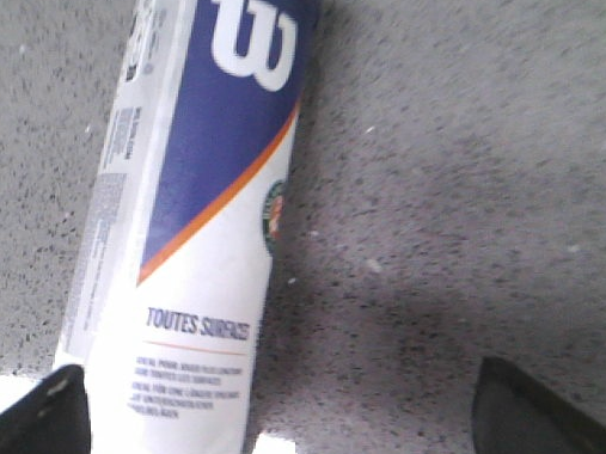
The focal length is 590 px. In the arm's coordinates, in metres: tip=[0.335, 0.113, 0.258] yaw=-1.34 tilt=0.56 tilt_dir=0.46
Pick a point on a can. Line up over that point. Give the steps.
Can: pixel (172, 274)
Where the gripper would land: (341, 378)
Error right in the picture: about -0.052 m
Error up in the picture: about 0.038 m
Picture right, in the arm's axes = (cos(yaw), sin(yaw)) = (cos(-1.34), sin(-1.34)) = (0.229, -0.973)
Picture up, in the arm's axes = (-sin(yaw), cos(yaw)) = (0.973, 0.229)
Move = error right * picture right + error up * picture up = -0.052 * (0.229, -0.973) + 0.038 * (0.973, 0.229) = (0.025, 0.059) m
Target = tip + move = (0.335, 0.113) + (0.025, 0.059) = (0.360, 0.172) m
Distance to move = sqrt(0.025^2 + 0.059^2) = 0.064 m
Already lined up (within 0.02 m)? 0.064 >= 0.02, so no
